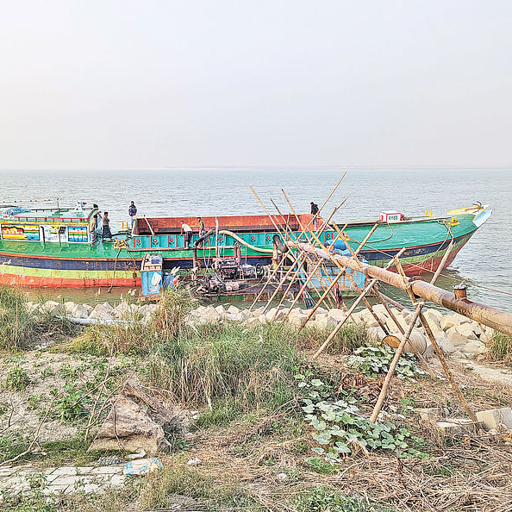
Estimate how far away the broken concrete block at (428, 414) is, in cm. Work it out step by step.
Edge pixels: (415, 413), (443, 412)
Physical span ≈ 33.1 cm
Span in pixels = √((443 - 415)² + (413 - 412)²) = 28 px
Focal length ≈ 460 px
Distance = focal length × physical span / span in pixels = 460 × 33.1 / 28 = 543.8 cm
